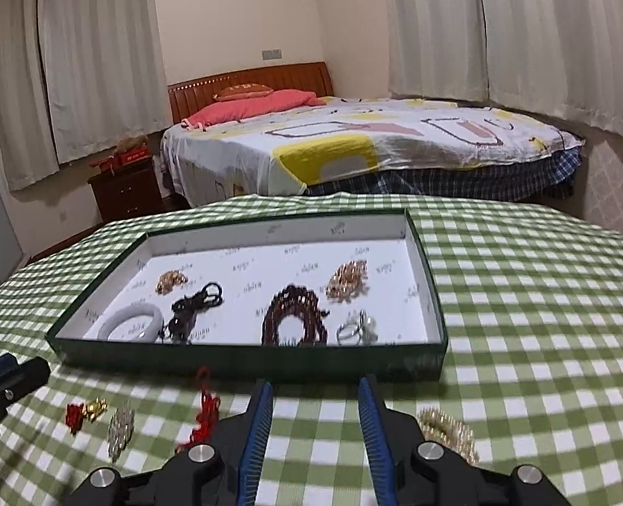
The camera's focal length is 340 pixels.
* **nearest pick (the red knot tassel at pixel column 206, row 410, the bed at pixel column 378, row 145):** The red knot tassel
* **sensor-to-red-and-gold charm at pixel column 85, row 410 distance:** 7.5 in
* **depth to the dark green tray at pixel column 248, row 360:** 7.8 in
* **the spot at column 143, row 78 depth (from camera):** 78.7 in
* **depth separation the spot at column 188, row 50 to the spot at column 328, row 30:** 13.2 in
